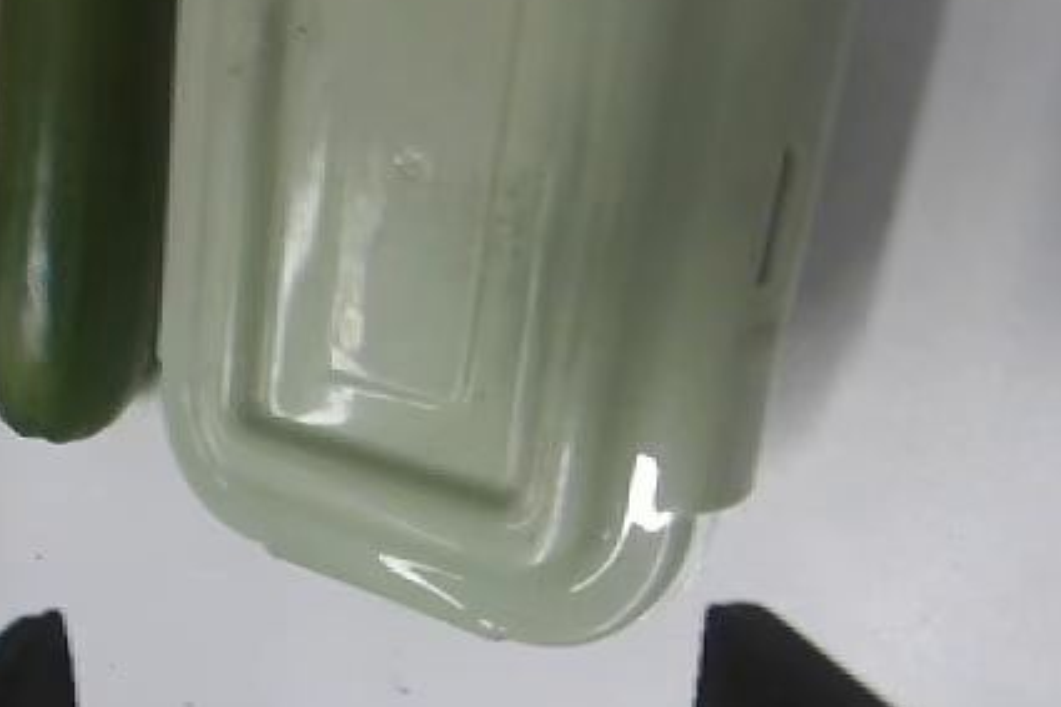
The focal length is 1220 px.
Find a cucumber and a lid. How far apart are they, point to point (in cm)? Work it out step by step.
Cucumber: pixel (78, 176), depth ≈ 25.2 cm
Lid: pixel (500, 126), depth ≈ 17.3 cm
Offset across the image ≈ 8.0 cm
Depth offset = 25.2 − 17.3 = 7.9 cm
Distance = √(offset across the image² + depth offset²) = √(8.0² + 7.9²) = 11.2 cm
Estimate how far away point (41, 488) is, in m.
0.332
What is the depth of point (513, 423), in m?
0.180
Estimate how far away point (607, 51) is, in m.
0.162
